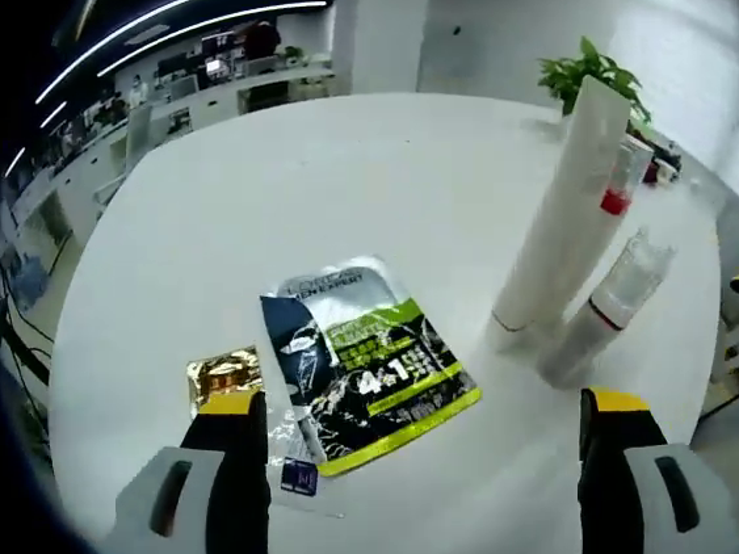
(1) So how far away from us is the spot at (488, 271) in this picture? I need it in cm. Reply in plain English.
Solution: From the lens, the spot at (488, 271) is about 24.8 cm away.
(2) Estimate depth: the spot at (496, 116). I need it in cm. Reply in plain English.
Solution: The camera is separated from the spot at (496, 116) by 71.5 cm.
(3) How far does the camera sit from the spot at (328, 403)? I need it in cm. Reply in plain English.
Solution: Relative to the camera, the spot at (328, 403) sits at a depth of 16.6 cm.
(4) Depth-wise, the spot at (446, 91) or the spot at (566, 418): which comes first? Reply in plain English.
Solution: Depth-wise, of the spot at (446, 91) and the spot at (566, 418), the nearer is the spot at (566, 418).
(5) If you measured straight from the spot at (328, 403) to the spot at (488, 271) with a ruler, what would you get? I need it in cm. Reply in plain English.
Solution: The actual distance between the spot at (328, 403) and the spot at (488, 271) is close to 18.5 cm.
